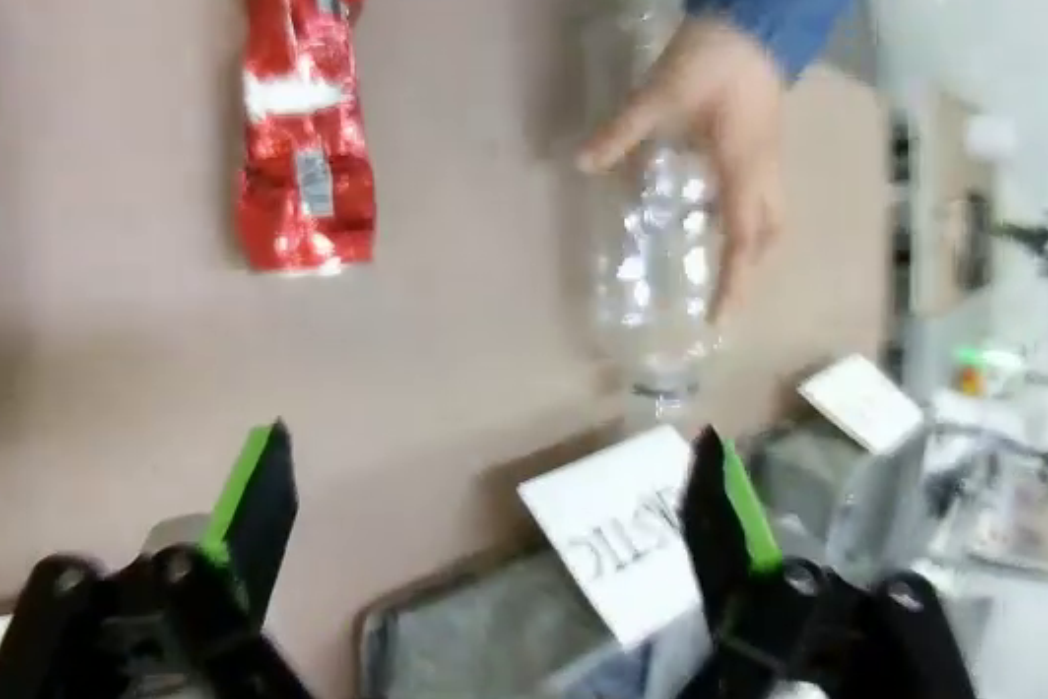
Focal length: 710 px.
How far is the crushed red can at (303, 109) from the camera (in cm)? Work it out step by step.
Physical size ≈ 4.5 cm
Edge pixels: (245, 109), (359, 109)
Size in pixels = 359 - 245 = 114 px
Distance from the camera = focal length * physical size / size in pixels = 710 * 4.5 / 114 = 28.0 cm
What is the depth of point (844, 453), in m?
0.497
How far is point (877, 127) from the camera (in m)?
0.718
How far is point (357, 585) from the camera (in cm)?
33.6
